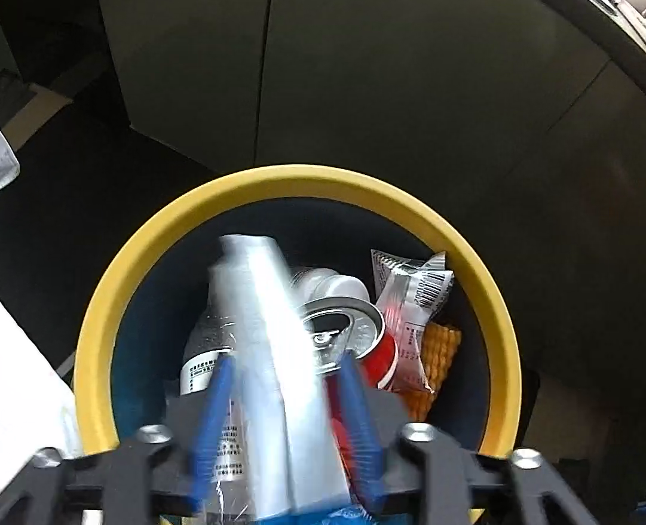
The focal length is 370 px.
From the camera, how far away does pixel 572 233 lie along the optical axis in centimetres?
48.6

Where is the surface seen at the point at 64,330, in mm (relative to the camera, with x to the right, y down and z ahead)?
(-589, 154, 682)

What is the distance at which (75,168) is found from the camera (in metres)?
0.838

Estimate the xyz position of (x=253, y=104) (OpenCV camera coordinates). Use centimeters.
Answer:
(-12.0, -28.6, 61.4)

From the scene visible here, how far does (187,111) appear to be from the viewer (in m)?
0.711

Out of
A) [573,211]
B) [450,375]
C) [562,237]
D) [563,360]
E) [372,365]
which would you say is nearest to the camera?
[372,365]

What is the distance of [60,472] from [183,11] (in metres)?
0.648

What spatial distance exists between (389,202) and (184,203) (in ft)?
0.378

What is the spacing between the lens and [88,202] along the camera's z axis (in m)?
0.811

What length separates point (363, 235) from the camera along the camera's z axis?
230 millimetres

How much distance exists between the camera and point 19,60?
0.780 meters

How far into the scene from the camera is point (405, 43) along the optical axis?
1.289 feet

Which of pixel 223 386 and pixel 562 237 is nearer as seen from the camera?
pixel 223 386

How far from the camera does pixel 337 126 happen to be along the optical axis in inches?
22.45

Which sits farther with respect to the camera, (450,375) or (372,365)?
(450,375)

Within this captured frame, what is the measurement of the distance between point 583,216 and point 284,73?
50.6 centimetres

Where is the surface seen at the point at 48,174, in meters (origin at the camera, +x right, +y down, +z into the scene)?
(-0.769, -0.262, 0.813)

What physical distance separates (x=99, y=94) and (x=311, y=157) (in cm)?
64.7

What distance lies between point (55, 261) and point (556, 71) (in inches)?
40.89

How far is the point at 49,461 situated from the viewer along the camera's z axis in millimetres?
56

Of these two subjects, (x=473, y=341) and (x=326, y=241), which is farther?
(x=326, y=241)

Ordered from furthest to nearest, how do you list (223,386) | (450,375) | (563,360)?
1. (563,360)
2. (450,375)
3. (223,386)

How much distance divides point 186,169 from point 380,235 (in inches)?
31.89
